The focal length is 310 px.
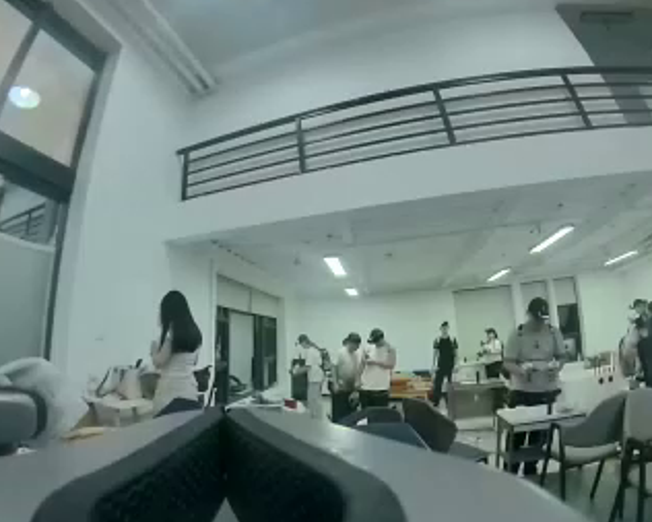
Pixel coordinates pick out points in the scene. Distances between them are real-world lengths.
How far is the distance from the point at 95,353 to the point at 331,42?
5.042m

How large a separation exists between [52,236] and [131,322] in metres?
1.246

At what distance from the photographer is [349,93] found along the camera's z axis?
381.5cm

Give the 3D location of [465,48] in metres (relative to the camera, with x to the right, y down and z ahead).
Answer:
(2.025, -2.739, 3.773)

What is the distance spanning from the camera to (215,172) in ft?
12.403

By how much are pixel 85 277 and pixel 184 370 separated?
132.0 centimetres

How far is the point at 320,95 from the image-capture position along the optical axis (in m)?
3.870

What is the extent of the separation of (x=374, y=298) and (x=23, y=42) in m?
8.211

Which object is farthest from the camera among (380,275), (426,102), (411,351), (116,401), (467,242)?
(411,351)

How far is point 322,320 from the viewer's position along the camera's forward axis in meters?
7.323

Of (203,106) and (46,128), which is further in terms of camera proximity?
(203,106)

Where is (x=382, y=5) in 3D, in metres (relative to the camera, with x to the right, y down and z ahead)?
(1.012, -3.463, 3.730)

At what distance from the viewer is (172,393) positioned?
2.088 meters

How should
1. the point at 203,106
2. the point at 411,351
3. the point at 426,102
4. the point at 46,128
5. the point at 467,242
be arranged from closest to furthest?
the point at 46,128
the point at 426,102
the point at 203,106
the point at 467,242
the point at 411,351

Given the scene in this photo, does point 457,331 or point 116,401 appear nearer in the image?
point 116,401

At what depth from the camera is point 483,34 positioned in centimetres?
380.8

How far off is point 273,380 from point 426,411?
17.441 feet

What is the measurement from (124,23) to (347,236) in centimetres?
430.2

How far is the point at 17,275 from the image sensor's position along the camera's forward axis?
186.2 centimetres

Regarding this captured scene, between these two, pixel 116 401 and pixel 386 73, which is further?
pixel 386 73

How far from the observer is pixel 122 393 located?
6.686 ft

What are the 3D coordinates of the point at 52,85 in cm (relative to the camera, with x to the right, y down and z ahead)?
(-285.3, -199.9, 224.4)

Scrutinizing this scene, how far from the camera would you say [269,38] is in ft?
12.874
